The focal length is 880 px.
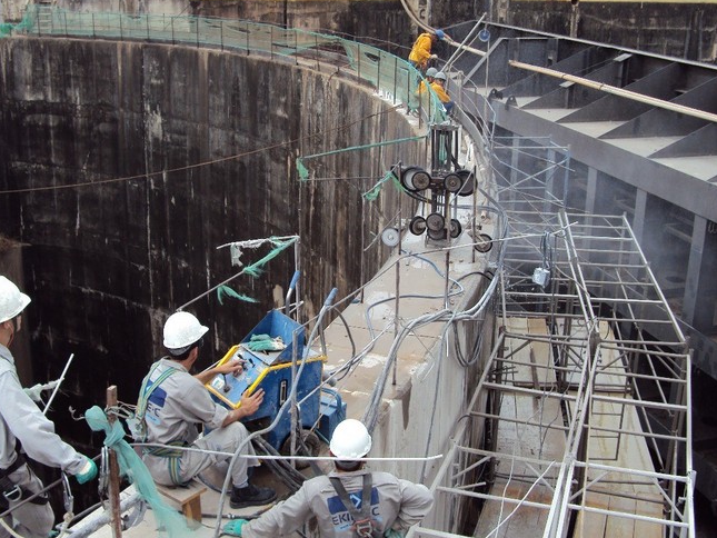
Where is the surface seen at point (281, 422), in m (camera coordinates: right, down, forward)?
(-0.47, 0.95, 5.39)

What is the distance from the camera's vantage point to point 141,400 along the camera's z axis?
4.95 meters

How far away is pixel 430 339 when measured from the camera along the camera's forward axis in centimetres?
771

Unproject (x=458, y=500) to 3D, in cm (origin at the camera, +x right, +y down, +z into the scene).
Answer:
(107, 248, 942)

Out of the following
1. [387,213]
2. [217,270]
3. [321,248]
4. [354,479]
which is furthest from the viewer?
[217,270]

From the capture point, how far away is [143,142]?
21720 millimetres

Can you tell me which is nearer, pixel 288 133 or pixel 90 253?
pixel 288 133

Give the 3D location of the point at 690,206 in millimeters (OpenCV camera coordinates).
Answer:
(4728, -894, 12539)

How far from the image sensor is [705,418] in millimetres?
13508

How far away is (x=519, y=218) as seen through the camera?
14832mm

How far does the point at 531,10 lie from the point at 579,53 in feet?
16.0

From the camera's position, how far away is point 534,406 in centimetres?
1131

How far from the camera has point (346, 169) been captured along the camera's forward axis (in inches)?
629

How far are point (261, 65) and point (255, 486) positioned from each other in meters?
14.5

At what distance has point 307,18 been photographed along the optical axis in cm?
2117

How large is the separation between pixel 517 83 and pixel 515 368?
9736mm

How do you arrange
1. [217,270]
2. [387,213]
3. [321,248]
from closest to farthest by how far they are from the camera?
[387,213] → [321,248] → [217,270]

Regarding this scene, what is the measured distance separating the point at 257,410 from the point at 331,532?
95 centimetres

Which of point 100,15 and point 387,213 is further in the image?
point 100,15

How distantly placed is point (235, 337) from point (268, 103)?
524cm

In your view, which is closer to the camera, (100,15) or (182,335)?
(182,335)

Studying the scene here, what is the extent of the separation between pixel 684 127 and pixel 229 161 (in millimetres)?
9497

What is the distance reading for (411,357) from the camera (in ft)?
24.1
